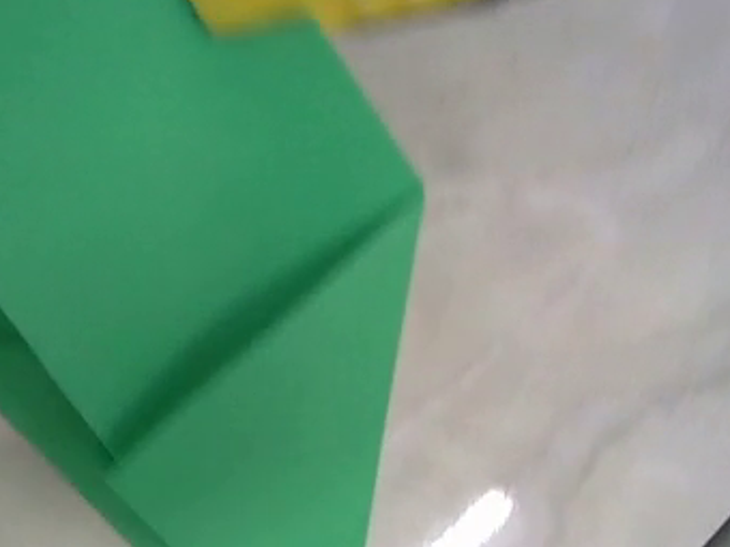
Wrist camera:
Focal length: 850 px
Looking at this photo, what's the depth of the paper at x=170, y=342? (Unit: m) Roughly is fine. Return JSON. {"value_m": 0.18}
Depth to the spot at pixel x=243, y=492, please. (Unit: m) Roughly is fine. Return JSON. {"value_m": 0.19}
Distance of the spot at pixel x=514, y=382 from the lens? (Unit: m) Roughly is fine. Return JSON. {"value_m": 0.25}
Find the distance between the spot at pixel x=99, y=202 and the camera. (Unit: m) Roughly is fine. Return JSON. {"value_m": 0.18}
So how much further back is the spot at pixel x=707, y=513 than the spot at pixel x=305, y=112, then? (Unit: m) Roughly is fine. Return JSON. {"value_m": 0.07}
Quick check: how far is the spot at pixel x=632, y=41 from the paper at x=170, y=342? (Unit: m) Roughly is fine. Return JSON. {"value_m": 0.20}
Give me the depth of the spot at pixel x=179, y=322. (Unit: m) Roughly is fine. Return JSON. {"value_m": 0.18}
